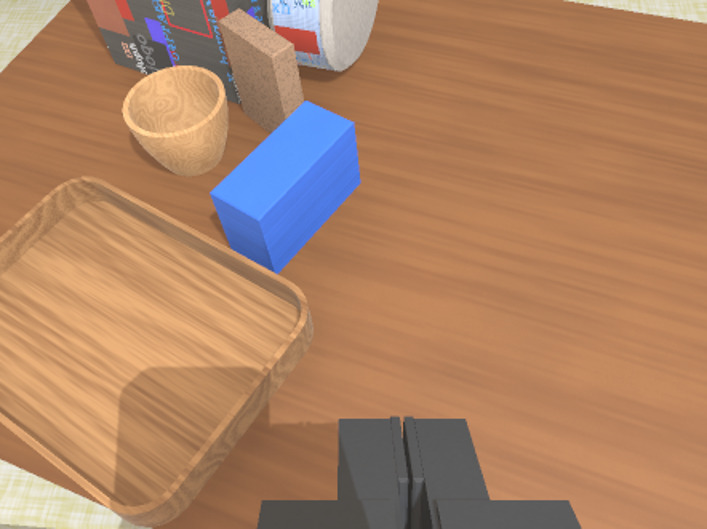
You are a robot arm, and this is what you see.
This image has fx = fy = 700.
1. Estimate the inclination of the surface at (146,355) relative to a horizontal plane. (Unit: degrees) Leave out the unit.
0
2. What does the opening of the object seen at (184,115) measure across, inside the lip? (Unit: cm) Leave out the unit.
4.5
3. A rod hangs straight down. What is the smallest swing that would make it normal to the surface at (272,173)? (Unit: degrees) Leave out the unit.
0
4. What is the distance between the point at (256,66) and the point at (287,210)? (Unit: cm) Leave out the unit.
8.0
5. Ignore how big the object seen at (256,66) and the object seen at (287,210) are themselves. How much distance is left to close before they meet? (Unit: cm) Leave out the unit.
1.5
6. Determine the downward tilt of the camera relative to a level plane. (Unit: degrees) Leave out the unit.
55
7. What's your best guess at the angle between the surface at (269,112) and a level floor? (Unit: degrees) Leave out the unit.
90
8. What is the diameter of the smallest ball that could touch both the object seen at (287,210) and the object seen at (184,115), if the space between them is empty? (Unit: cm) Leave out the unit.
3.4
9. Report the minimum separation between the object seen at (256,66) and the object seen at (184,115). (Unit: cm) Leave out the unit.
1.2
